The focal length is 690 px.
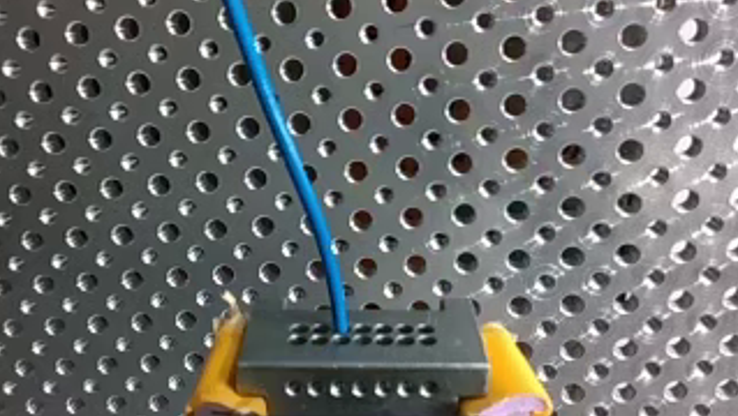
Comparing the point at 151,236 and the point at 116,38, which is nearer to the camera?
the point at 116,38

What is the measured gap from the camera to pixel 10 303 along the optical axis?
0.301 meters

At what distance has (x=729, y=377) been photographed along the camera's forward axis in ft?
0.917

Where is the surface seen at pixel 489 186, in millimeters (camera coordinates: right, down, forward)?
(46, -8, 271)

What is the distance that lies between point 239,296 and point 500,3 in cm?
15.3

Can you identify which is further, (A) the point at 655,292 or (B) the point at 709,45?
(A) the point at 655,292

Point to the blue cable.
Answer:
(281, 144)

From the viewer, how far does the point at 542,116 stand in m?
0.258

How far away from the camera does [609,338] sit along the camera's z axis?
0.280 metres

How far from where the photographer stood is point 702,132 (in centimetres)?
25.4

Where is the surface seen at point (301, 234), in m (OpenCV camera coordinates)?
(-0.027, 0.011, 0.279)

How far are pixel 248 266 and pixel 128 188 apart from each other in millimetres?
58

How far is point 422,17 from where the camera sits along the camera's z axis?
25.2cm

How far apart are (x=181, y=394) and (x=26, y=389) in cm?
7.4

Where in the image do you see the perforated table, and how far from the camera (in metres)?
[609, 181], 0.262 metres

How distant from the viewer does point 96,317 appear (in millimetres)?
301

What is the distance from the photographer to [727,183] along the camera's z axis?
0.847ft

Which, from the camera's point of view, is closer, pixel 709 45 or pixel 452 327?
pixel 452 327
